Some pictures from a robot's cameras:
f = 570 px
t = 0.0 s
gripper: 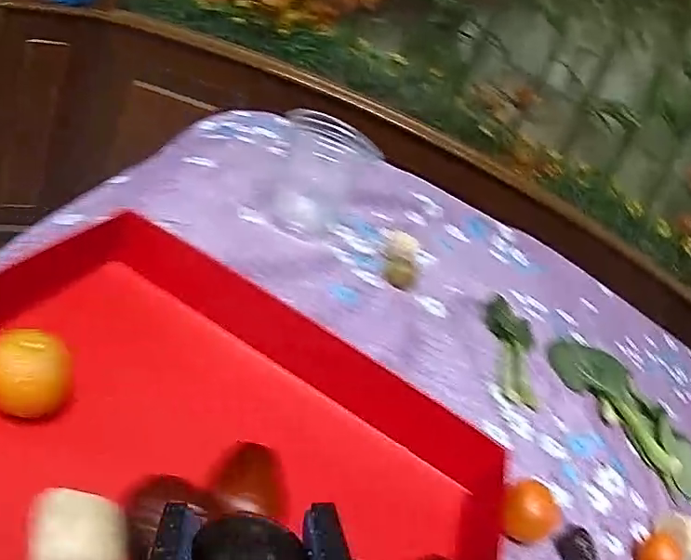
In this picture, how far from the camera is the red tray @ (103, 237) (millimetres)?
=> about 267 millimetres
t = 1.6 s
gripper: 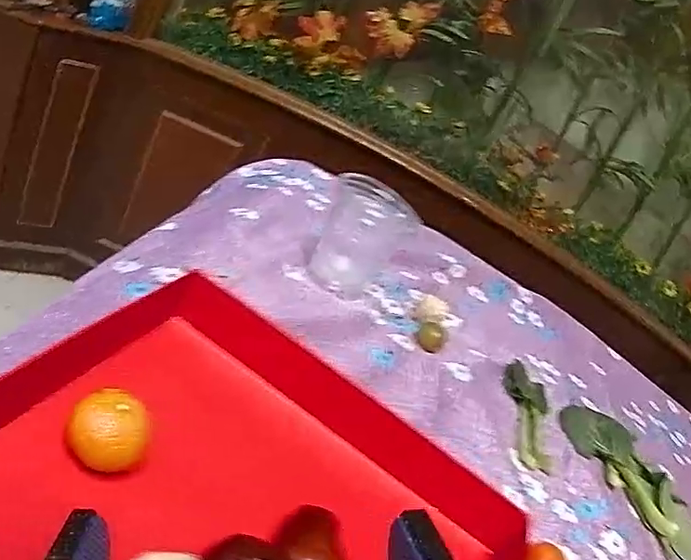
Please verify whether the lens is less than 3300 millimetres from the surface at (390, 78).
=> yes
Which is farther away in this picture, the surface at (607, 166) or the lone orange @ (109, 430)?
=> the surface at (607, 166)
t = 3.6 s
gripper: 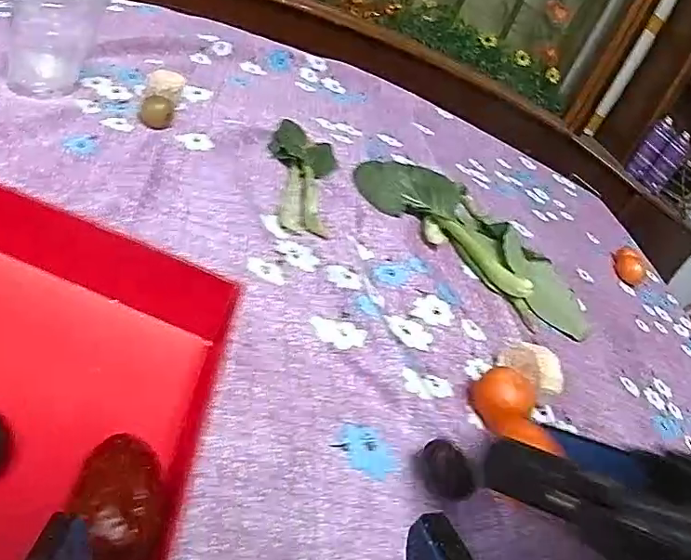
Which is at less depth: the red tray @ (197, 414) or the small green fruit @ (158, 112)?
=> the red tray
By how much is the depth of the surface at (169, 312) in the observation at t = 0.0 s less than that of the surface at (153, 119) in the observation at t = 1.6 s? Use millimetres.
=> 1089 millimetres
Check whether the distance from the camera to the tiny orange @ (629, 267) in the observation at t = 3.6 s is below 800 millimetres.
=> yes
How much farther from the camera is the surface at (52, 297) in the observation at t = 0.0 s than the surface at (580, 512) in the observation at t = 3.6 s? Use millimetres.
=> 96 millimetres
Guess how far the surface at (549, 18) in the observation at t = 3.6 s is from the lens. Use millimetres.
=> about 1408 millimetres
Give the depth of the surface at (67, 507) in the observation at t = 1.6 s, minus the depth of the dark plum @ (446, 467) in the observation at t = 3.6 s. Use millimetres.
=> -56 millimetres
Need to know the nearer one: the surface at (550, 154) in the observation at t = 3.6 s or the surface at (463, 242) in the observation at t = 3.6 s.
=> the surface at (463, 242) in the observation at t = 3.6 s
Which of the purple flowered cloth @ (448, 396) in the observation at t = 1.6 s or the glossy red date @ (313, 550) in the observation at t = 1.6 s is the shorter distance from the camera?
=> the glossy red date
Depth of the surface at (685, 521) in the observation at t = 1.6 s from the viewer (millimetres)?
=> about 477 millimetres
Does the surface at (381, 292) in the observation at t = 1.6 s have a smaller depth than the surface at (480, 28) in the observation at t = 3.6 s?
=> yes
